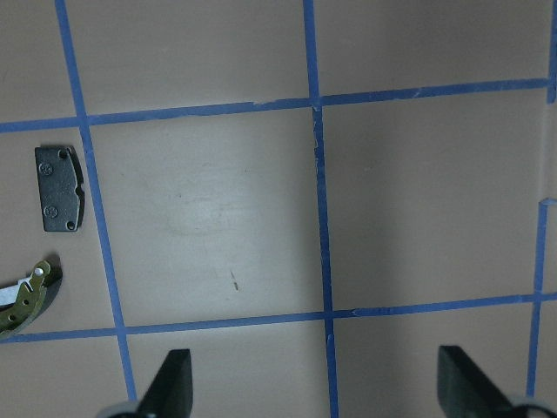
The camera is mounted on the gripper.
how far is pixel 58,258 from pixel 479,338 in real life 0.490 m
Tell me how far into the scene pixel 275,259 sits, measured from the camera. 0.450 m
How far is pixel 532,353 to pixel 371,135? 0.328 m
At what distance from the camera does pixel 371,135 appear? 0.420 m
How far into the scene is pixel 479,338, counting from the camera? 0.474 m
